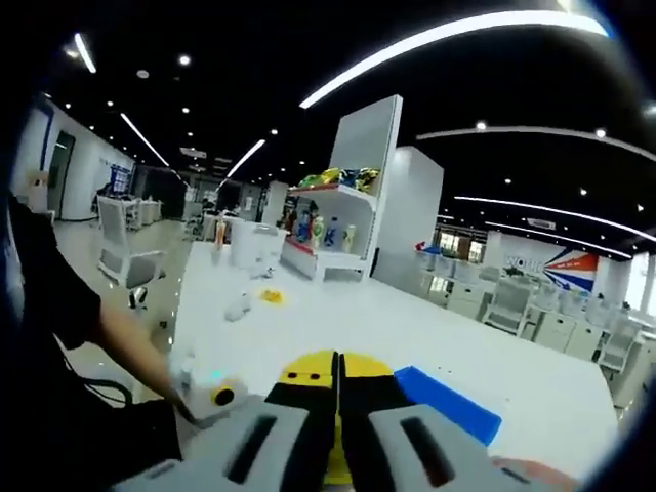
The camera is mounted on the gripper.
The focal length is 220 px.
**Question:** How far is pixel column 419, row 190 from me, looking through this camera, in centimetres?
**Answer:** From where the picture was taken, pixel column 419, row 190 is about 314.0 centimetres away.

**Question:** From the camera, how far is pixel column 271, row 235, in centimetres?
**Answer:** Pixel column 271, row 235 is at a depth of 110.2 centimetres.

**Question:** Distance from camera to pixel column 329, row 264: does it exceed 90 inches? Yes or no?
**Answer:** No

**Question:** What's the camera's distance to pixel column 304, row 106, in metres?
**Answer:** Pixel column 304, row 106 sits 2.370 metres from the camera.

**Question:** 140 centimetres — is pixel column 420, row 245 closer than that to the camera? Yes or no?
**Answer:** No

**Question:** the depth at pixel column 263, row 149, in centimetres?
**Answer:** The camera sees pixel column 263, row 149 at a depth of 473.1 centimetres.

